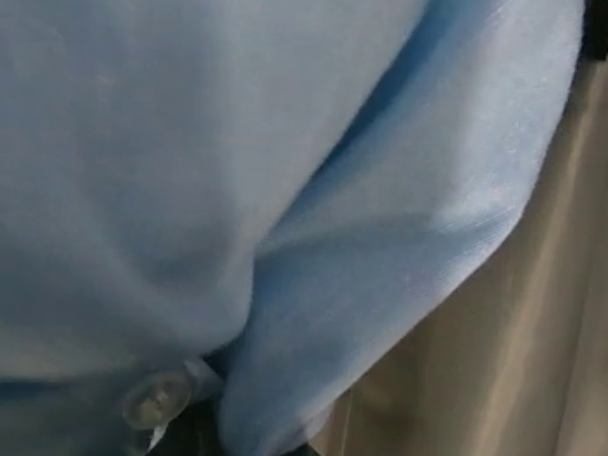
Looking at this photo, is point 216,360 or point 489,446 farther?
point 489,446

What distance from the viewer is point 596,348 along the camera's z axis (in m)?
0.217

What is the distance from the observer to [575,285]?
7.05 inches

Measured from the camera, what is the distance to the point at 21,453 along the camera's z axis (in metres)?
0.098

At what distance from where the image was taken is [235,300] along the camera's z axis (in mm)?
97

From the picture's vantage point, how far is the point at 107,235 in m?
0.088

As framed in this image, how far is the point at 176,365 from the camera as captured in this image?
100mm

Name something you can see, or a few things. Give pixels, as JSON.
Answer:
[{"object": "soft light-blue shirt", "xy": [28, 141]}]

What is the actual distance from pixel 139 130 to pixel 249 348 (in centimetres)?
3.5

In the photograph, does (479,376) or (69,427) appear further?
(479,376)

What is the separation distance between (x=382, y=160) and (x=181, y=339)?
0.038m

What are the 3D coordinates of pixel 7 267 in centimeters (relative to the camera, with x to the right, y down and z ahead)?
(-3.9, 0.5, 8.7)

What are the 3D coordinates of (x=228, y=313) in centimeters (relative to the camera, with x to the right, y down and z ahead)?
(-1.1, 1.2, 9.7)

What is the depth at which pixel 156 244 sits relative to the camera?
0.295ft

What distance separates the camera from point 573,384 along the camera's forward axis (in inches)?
8.79

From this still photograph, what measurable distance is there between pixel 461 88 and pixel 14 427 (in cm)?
8.0

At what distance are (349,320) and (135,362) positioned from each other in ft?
0.104

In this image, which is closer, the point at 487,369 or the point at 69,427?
the point at 69,427
